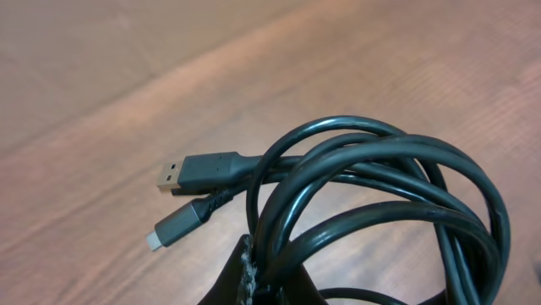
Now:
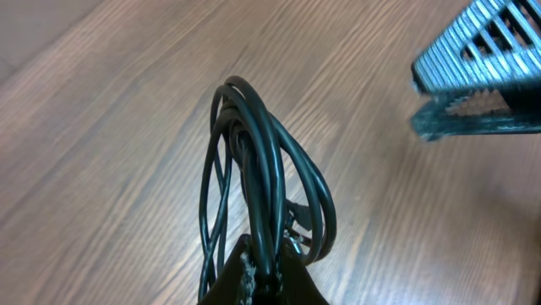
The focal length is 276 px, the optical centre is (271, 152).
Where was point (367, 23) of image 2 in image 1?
[487, 115]
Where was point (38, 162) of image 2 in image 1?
[141, 156]
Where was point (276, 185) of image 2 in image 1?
moved
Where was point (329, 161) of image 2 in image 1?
[404, 251]
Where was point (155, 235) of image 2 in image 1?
[210, 259]
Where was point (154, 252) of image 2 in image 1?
[203, 275]
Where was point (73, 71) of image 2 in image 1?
[193, 88]
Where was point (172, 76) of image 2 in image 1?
[273, 116]
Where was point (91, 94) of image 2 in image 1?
[201, 111]
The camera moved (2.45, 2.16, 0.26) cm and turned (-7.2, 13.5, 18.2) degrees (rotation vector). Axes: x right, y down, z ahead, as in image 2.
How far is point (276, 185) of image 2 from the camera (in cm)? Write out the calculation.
Match in image 1: it moved, so can't triangulate
Depth by eye ≈ 9.0 cm
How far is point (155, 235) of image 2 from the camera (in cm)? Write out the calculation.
Match in image 1: (210, 259)
Lens distortion: small
Corrected for the turn = (210, 259) rotated by (7.2, -13.5, -18.2) degrees = (176, 251)
Parallax in x = 176 − 155 = 21 px
Pixels from centre = 176 − 271 = -95 px
Depth = (focal length × move right − pixels from centre × move ahead) / parallax = (276 × 2.45 − (-95) × 0.26) / 21 = (676.2 − (-24.7)) / 21 = 700.9 / 21 = 33.4 cm
